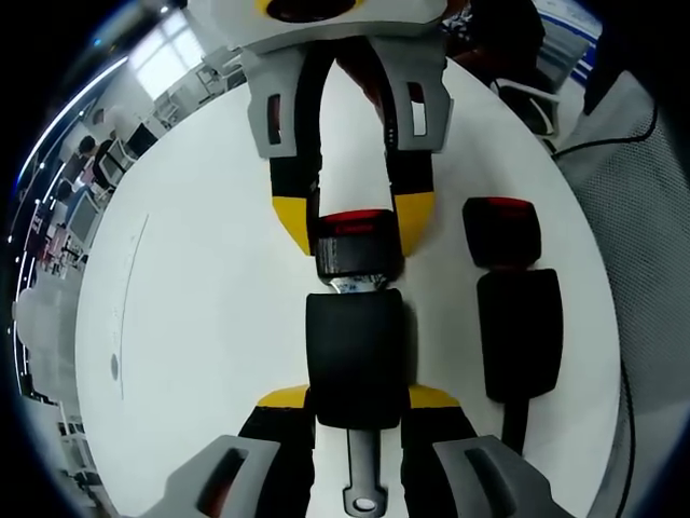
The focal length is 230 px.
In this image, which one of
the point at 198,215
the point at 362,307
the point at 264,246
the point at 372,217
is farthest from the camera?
the point at 198,215

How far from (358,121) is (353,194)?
4.24 inches

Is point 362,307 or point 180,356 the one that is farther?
point 180,356

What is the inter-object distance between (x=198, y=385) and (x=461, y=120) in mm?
357

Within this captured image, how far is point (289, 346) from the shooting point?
5.51 inches

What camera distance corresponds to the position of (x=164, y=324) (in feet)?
0.539

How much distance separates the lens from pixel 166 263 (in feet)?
0.618

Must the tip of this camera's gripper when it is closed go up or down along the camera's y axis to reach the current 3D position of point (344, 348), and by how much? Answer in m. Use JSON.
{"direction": "up", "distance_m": 0.024}

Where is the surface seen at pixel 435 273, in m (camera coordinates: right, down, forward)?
(0.051, -0.001, 0.140)

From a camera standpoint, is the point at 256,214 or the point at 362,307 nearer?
the point at 362,307

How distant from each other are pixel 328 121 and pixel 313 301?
0.692ft

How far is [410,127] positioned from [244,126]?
286 mm

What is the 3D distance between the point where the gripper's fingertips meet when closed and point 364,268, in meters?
0.065

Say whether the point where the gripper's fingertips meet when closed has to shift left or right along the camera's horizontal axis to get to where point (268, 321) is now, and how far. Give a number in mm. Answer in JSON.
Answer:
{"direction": "left", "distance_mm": 63}

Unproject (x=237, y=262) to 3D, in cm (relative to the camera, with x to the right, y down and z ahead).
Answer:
(-9.5, -1.0, 16.8)

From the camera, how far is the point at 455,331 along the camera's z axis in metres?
0.126

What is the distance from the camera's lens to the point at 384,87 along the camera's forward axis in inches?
3.20

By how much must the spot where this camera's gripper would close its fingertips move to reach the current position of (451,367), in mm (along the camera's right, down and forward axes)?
(53, -4, 4)

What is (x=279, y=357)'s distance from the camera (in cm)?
13.9

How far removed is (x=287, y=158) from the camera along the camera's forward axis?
10.8 centimetres

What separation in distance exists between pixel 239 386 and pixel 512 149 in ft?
1.046

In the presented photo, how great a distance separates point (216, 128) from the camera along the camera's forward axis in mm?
279

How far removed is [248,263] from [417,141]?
5.73 inches

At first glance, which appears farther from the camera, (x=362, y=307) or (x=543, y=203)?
(x=543, y=203)

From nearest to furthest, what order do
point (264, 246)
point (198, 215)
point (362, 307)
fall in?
1. point (362, 307)
2. point (264, 246)
3. point (198, 215)

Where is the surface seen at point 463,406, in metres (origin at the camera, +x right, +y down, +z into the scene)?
(0.065, 0.079, 0.111)

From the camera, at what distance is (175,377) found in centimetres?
14.5
